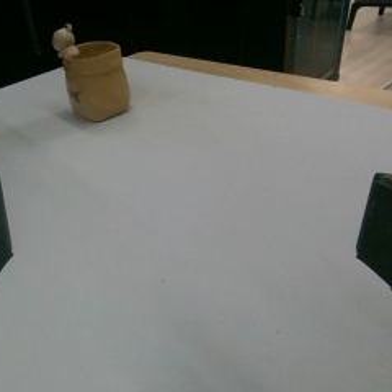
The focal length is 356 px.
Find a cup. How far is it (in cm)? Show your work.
Location: (97, 80)
Endpoints: (66, 78), (121, 62)
Span in pixels = √((121 - 66)² + (78 - 62)²) = 57 px
True span ≈ 6.8 cm
Depth = focal length × true span / span in pixels = 356 × 6.8 / 57 = 42.5 cm
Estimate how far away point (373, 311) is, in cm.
18.6
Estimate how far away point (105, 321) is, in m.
0.20
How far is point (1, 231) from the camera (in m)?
0.09
